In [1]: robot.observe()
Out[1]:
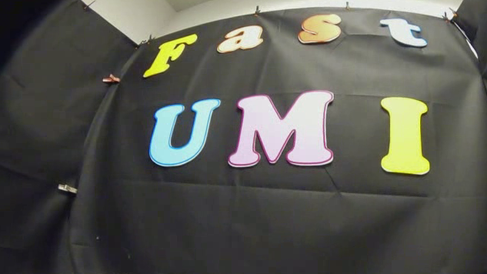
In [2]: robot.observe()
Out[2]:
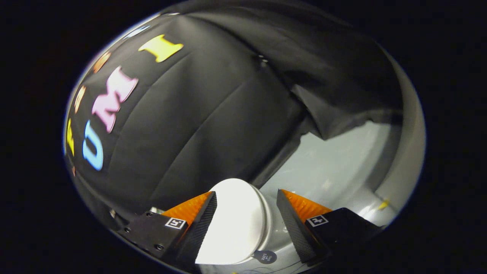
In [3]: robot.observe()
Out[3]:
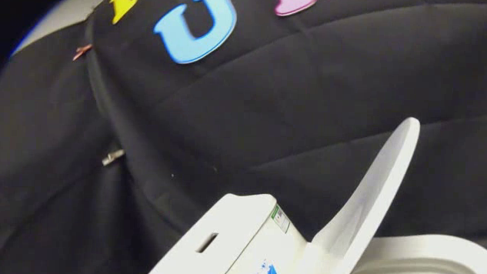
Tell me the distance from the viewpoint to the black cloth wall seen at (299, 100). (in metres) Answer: Around 0.652 m.
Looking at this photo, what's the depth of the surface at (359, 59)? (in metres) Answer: 0.520 m or so.
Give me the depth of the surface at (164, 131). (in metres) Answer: I'd say 0.959 m.
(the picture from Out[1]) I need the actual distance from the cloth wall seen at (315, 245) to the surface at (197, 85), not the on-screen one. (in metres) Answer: They're about 0.748 m apart.
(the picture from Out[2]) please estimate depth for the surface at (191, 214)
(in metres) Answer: Close to 0.080 m.
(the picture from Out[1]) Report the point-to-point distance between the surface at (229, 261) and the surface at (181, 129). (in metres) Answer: approx 0.513 m
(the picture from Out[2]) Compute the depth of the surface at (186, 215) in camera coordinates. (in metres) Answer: Around 0.075 m.
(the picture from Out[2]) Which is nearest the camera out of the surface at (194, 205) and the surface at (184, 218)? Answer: That would be the surface at (184, 218).
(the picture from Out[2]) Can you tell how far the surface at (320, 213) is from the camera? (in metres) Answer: Maybe 0.070 m.
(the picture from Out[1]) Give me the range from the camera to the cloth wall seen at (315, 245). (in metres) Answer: That's 0.538 m.
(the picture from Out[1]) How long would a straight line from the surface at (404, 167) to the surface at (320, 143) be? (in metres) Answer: Roughly 0.231 m in a straight line.
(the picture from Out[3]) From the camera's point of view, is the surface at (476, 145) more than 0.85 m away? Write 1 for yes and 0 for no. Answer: 0
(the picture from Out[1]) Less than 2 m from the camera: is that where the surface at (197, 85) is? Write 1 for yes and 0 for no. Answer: 1
